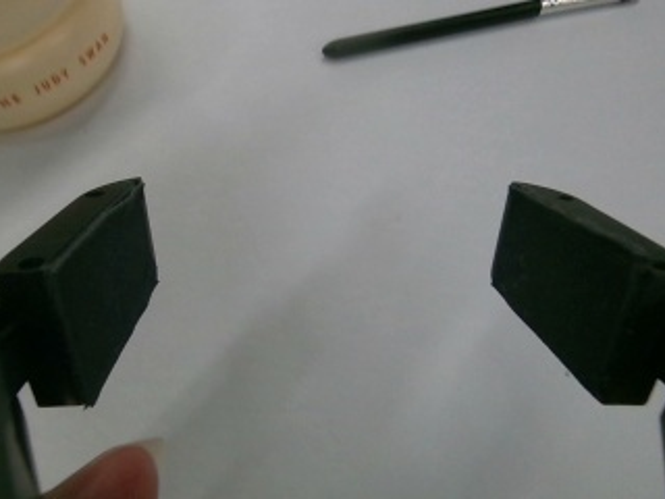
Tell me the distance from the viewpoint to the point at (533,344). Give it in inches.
6.0
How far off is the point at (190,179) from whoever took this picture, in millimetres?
170
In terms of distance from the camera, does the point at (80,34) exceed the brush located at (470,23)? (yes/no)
no
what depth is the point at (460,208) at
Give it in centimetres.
17.1
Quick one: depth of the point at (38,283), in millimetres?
64
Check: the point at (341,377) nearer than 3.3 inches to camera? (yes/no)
no
